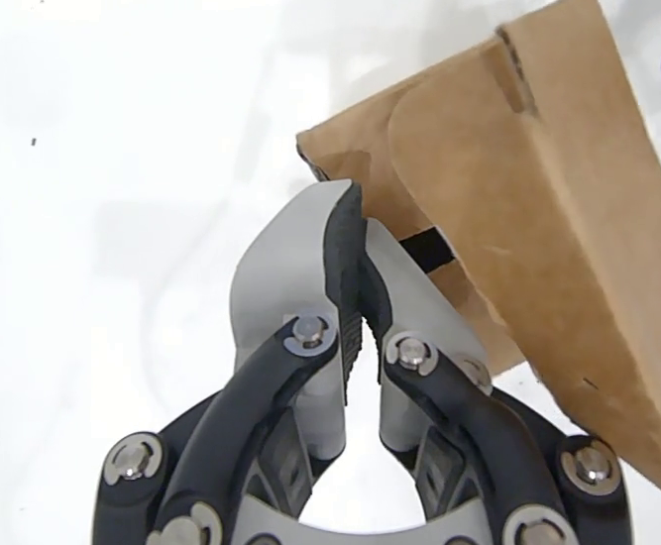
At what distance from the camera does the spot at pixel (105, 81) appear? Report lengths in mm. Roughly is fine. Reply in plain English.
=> Looking through the camera, the spot at pixel (105, 81) is about 195 mm away.
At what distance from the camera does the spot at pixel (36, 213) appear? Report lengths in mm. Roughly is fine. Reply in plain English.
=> Looking through the camera, the spot at pixel (36, 213) is about 217 mm away.
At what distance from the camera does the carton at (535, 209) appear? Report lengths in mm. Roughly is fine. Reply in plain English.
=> Looking through the camera, the carton at (535, 209) is about 76 mm away.
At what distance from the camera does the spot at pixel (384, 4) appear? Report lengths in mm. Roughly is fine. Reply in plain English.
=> Looking through the camera, the spot at pixel (384, 4) is about 176 mm away.
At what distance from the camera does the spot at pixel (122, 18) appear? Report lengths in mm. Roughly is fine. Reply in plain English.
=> Looking through the camera, the spot at pixel (122, 18) is about 186 mm away.
